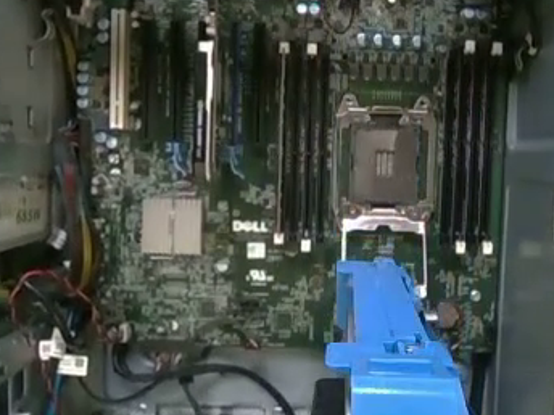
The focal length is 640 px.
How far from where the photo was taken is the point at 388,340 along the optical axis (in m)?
0.144

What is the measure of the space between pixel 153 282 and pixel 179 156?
0.099 metres

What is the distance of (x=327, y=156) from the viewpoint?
0.484m

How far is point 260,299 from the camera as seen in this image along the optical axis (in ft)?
1.632

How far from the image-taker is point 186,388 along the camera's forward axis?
0.509m

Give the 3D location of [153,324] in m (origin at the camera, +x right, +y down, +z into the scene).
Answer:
(-0.095, 0.091, 0.505)

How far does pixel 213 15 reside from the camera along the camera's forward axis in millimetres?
420

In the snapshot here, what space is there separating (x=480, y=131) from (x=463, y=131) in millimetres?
14

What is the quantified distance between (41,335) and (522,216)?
345 mm

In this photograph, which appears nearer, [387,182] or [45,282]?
[45,282]

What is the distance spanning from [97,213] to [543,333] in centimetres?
33.1

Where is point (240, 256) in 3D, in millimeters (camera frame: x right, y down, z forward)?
(-27, 38, 496)

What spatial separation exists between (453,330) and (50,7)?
378mm

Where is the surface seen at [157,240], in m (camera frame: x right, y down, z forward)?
(-0.090, 0.025, 0.494)

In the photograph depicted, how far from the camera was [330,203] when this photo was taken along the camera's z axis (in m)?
0.486

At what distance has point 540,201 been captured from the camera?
0.400 metres

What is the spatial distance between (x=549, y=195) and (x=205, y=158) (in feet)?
0.718

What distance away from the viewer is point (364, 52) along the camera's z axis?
478 millimetres

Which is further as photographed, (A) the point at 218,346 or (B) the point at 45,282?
(A) the point at 218,346

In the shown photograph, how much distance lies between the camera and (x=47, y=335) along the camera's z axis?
45.4 cm

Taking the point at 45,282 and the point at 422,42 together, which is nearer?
the point at 45,282
